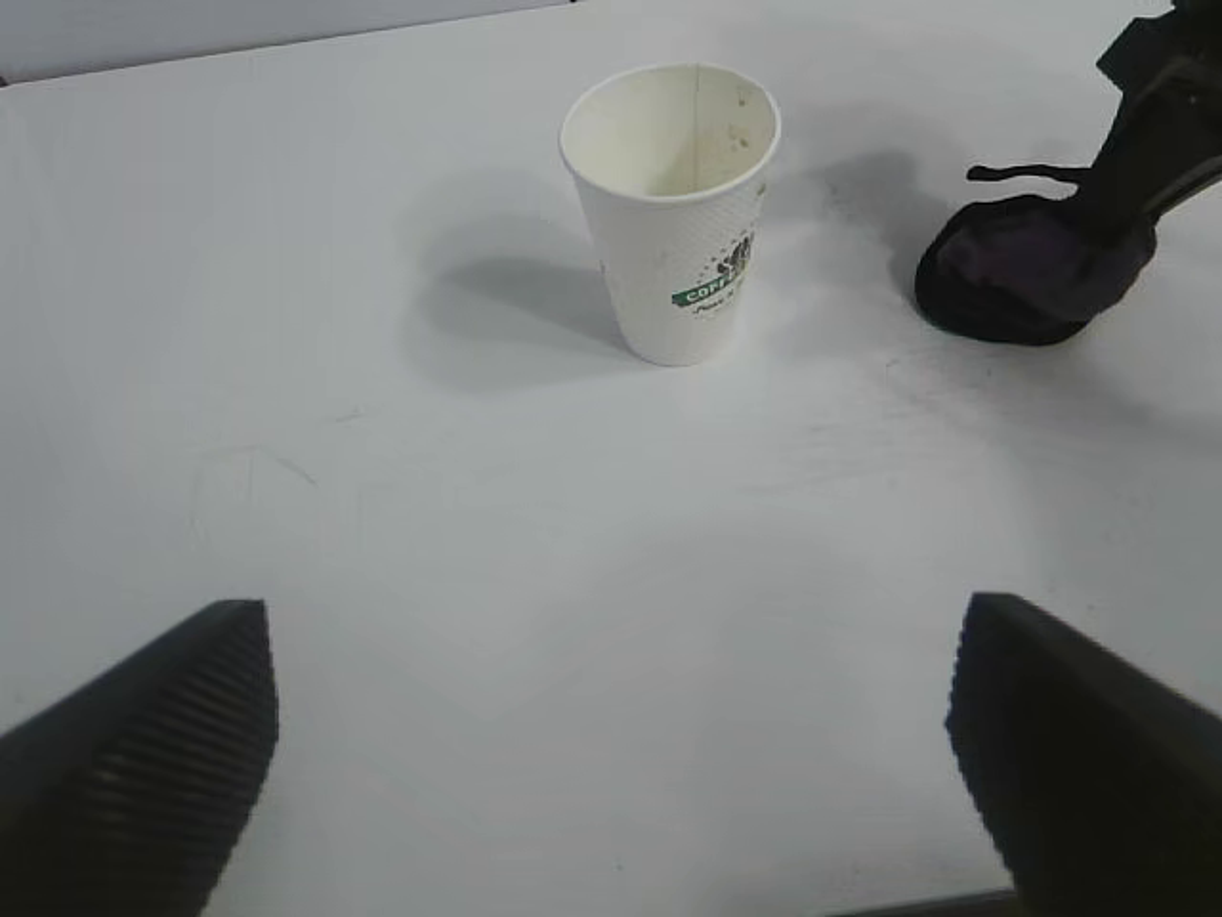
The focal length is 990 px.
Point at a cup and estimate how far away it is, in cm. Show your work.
Pixel: (669, 148)
Opposite edges: (622, 331), (687, 64)
Apparent size = √((687 − 622)² + (331 − 64)²) = 275 px
True size ≈ 12.2 cm
Depth = focal length × true size ÷ apparent size = 990 × 12.2 ÷ 275 = 43.9 cm
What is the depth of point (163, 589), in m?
0.428
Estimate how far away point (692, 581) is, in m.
0.409
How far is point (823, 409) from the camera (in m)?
0.456
